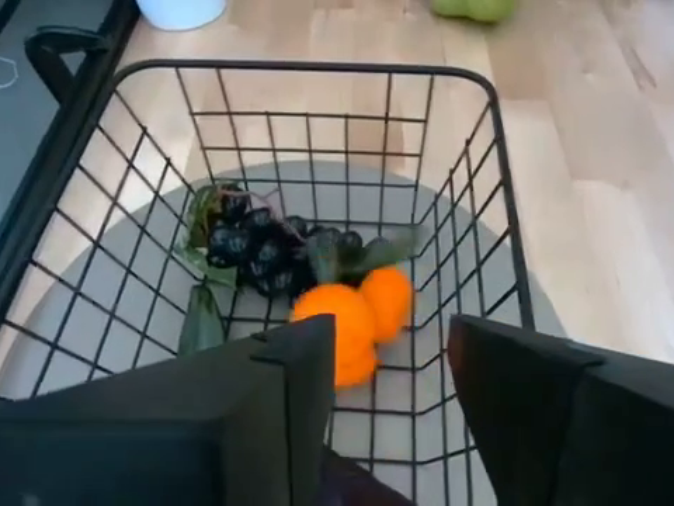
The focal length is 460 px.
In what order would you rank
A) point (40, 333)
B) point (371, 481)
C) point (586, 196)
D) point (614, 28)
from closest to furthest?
point (371, 481) < point (40, 333) < point (586, 196) < point (614, 28)

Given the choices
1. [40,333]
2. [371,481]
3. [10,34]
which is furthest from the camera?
[10,34]

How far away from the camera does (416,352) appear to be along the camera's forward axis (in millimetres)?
302

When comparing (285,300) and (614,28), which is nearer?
(285,300)

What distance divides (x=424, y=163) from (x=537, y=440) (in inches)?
13.87

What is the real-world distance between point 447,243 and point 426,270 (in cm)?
3.1

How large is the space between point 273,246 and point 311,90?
0.749ft

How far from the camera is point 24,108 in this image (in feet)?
5.429

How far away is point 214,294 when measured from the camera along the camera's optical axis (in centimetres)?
32.9

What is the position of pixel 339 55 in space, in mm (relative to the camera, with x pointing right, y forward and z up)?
(2, 482, 209)

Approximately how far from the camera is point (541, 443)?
0.067 metres

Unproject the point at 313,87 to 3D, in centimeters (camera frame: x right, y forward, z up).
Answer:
(-2.3, 45.0, 16.3)

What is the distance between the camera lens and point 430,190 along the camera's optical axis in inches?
14.97

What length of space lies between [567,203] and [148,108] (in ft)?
1.295

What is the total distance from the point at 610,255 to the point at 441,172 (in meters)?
0.152

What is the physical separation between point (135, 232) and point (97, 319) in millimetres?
71

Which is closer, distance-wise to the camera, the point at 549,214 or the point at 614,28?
the point at 549,214

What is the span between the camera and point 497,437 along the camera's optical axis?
0.264 ft

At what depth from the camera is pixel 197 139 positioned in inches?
16.27

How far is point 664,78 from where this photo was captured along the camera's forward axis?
453 mm

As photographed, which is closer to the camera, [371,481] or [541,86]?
[371,481]

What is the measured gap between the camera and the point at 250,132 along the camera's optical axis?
41.7 centimetres

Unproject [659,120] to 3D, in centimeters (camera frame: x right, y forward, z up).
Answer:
(31.0, 42.1, 12.8)
